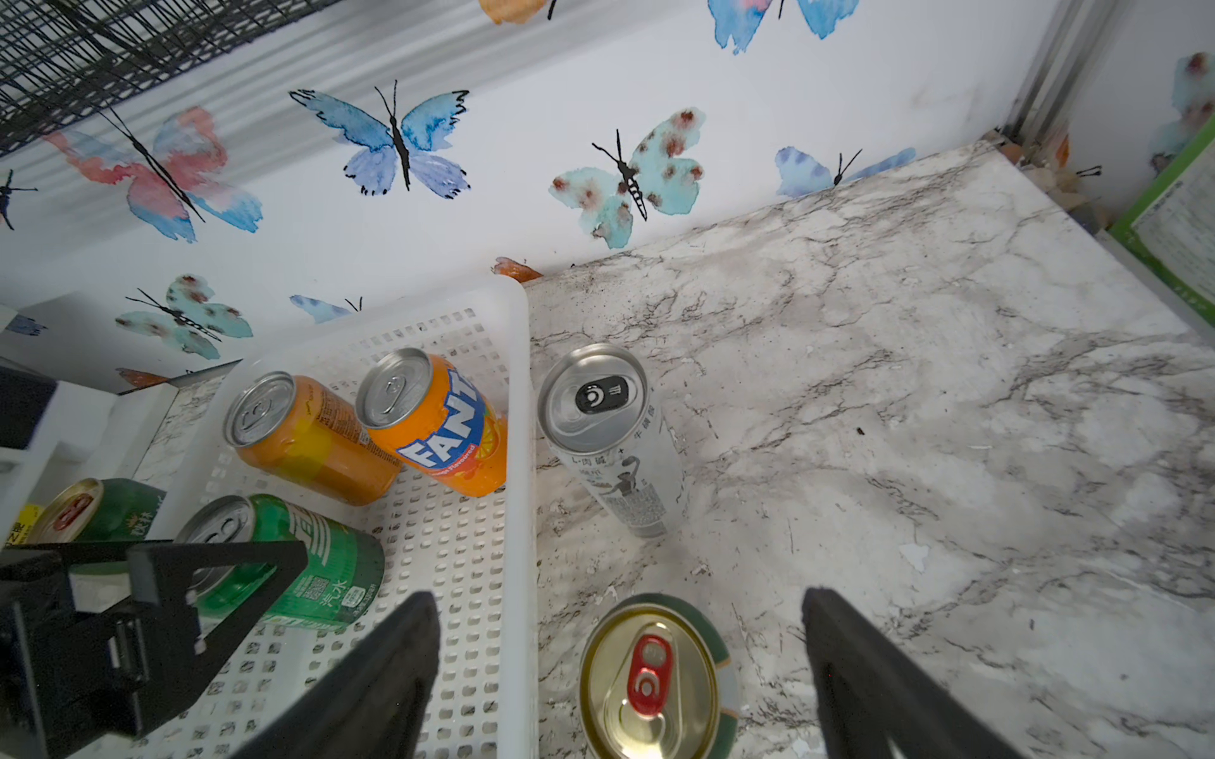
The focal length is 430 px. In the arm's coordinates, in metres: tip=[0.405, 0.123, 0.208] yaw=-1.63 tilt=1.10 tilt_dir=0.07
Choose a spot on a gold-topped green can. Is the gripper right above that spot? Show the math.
Gold-topped green can: at (650, 677)
Spot straight below the gripper: (670, 654)
Gap right in the image: about -0.009 m
Gap up in the image: about -0.007 m
Image right, in the arm's axes = (cos(yaw), sin(yaw)) = (cos(-1.63), sin(-1.63)) = (-0.059, -0.998)
Image up, in the arm's axes = (-sin(yaw), cos(yaw)) = (0.998, -0.059)
Move = gap right * image right + gap up * image up = -0.009 * (-0.059, -0.998) + (-0.007) * (0.998, -0.059) = (-0.006, 0.009) m
New position = tip + move = (0.405, 0.123) + (-0.006, 0.009) = (0.399, 0.132) m
Length of the move = sqrt((-0.006)^2 + 0.009^2) = 0.011 m
Lined up (within 0.02 m)? 0.011 < 0.02, so yes
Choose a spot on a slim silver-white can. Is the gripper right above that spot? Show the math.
Slim silver-white can: at (611, 434)
Spot straight below the gripper: (670, 654)
Gap right in the image: about -0.015 m
Gap up in the image: about 0.073 m
Image right, in the arm's axes = (cos(yaw), sin(yaw)) = (cos(-1.63), sin(-1.63)) = (-0.059, -0.998)
Image up, in the arm's axes = (-sin(yaw), cos(yaw)) = (0.998, -0.059)
Move = gap right * image right + gap up * image up = -0.015 * (-0.059, -0.998) + 0.073 * (0.998, -0.059) = (0.074, 0.011) m
New position = tip + move = (0.405, 0.123) + (0.074, 0.011) = (0.479, 0.134) m
Length of the move = sqrt(0.074^2 + 0.011^2) = 0.075 m
Lined up (within 0.02 m)? 0.075 >= 0.02, so no
